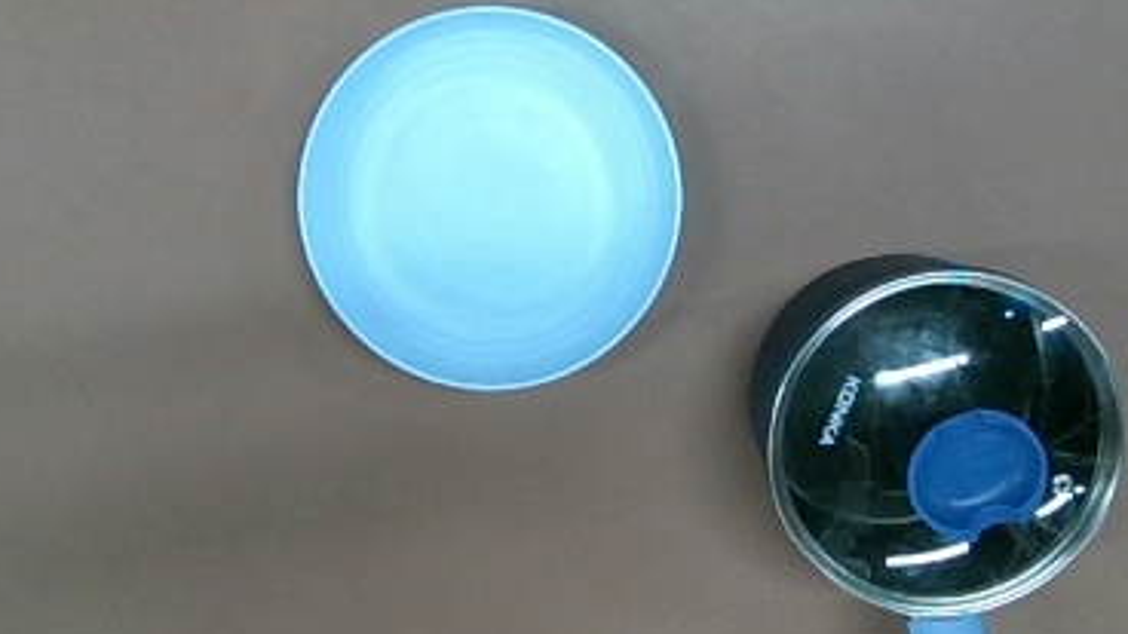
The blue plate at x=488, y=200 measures 20.0 cm across.
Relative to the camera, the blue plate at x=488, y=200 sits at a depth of 63.6 cm.
